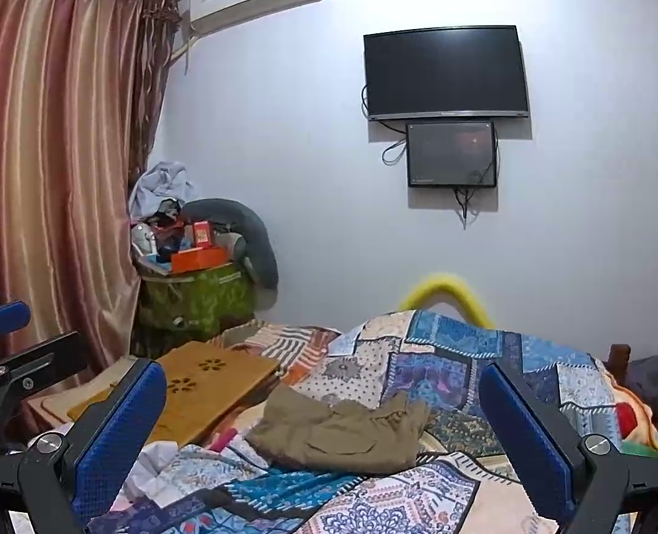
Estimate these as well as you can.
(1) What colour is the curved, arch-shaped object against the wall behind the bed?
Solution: It is yellow.
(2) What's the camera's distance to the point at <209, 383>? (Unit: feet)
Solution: 2.9
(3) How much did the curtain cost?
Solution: I can't tell what the curtain cost from a photo.
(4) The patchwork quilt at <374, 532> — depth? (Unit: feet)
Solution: 1.2
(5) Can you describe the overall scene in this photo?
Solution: It shows a bedroom with a bed covered in patterned bedding, with a folded garment lying on top. Two dark rectangular panels hang on the pale wall, and a striped curtain hangs on the left beside a pile of items. Parts of a gripper with blue pads reach in from the lower left and right.
